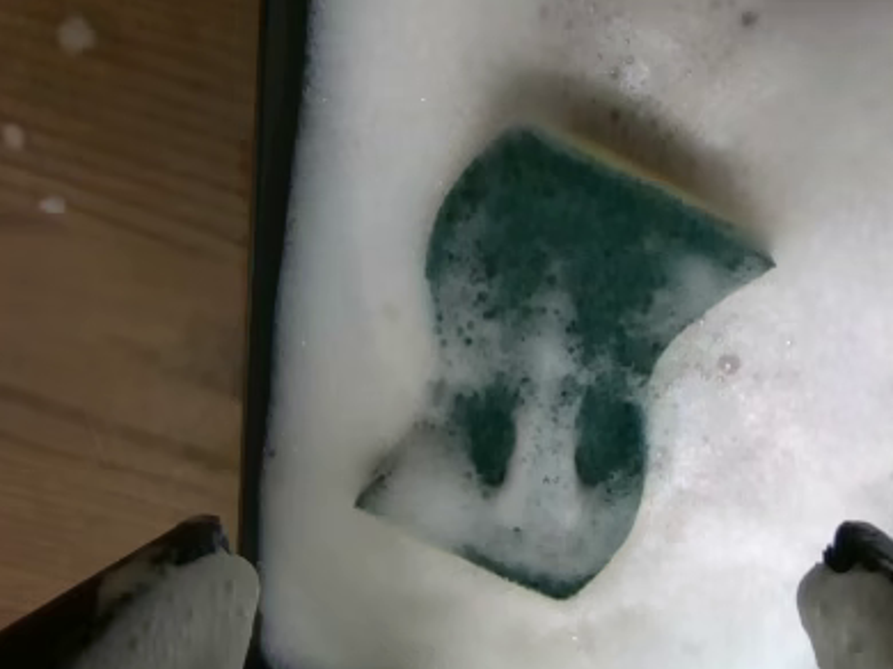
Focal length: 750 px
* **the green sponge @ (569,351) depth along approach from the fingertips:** 10 cm
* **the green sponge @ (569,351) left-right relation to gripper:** right
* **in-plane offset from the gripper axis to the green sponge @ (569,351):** right by 1 cm / down by 3 cm
